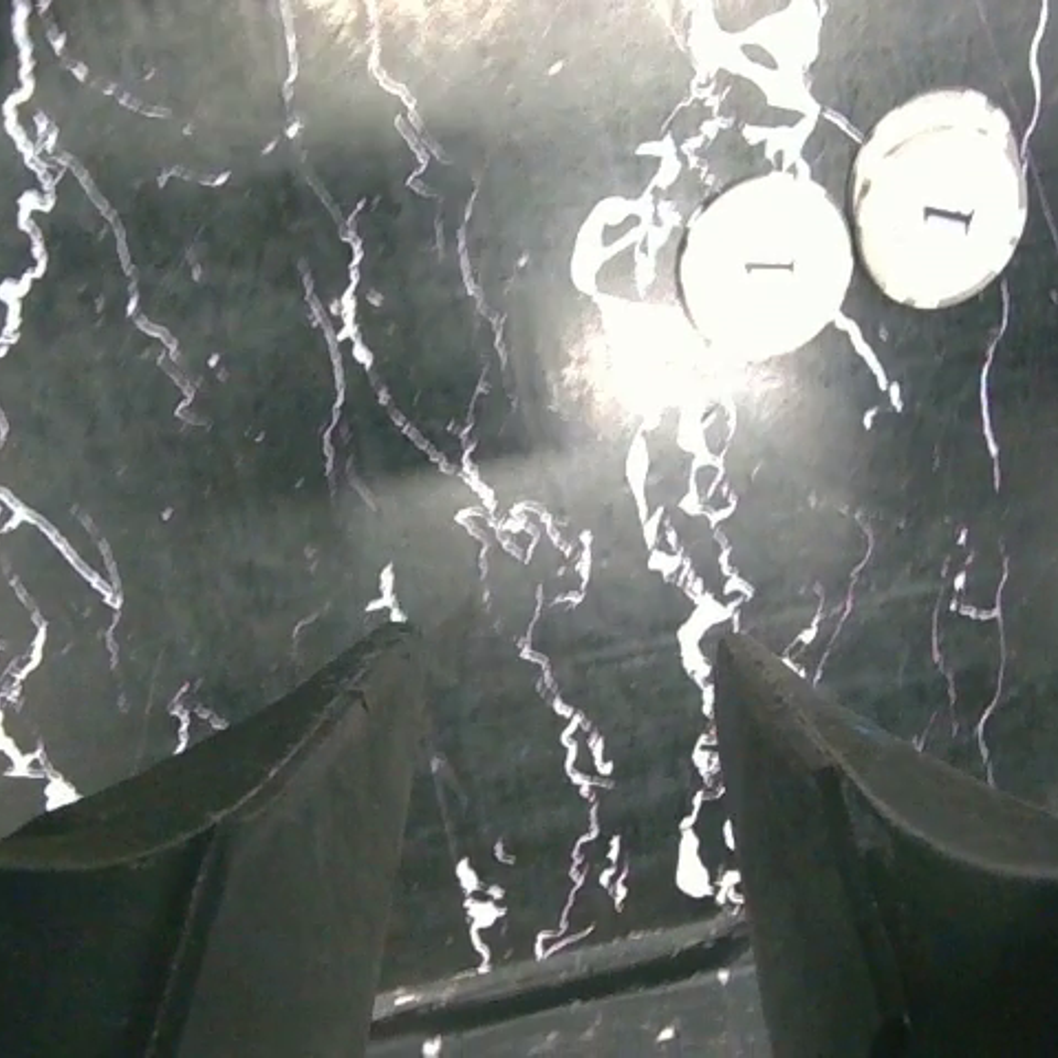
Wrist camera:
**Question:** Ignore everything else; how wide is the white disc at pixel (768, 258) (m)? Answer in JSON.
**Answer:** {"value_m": 0.040}

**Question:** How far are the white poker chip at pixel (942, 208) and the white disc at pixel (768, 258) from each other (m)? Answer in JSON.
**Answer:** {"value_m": 0.041}

